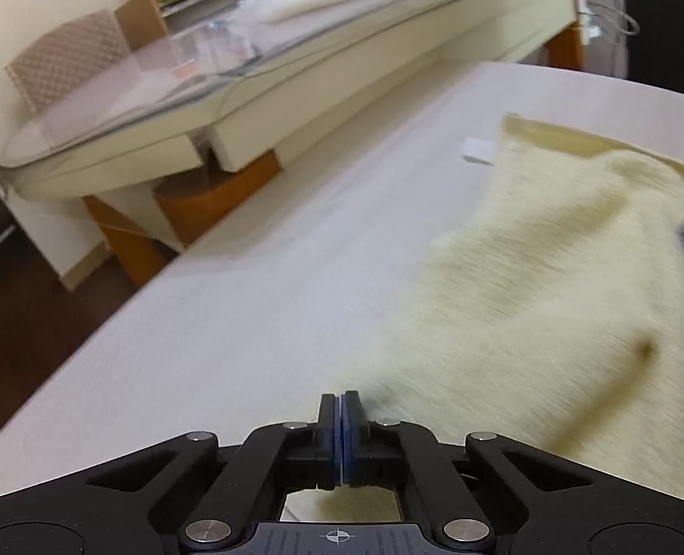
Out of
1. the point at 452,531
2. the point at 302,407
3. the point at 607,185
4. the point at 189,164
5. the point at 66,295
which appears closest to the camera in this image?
the point at 452,531

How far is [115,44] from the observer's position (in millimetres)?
1279

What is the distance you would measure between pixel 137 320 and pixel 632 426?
27.1cm

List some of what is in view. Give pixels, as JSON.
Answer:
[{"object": "long glass-topped table", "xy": [276, 81]}]

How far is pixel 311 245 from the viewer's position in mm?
260

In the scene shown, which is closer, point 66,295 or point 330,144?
point 330,144

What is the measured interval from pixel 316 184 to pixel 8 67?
1470 mm

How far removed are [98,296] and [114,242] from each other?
768 millimetres

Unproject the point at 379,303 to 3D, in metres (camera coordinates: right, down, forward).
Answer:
(0.018, 0.013, 0.210)

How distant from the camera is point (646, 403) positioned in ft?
0.43

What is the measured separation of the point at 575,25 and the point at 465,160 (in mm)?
818

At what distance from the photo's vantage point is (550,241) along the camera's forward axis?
195mm

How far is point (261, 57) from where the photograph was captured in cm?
28.2

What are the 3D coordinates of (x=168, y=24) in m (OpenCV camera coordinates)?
(-0.628, -0.937, 1.325)

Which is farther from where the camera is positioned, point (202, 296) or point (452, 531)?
point (202, 296)

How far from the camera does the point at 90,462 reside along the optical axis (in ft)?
0.60

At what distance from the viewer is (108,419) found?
203mm

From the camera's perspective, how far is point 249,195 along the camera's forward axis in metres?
0.33
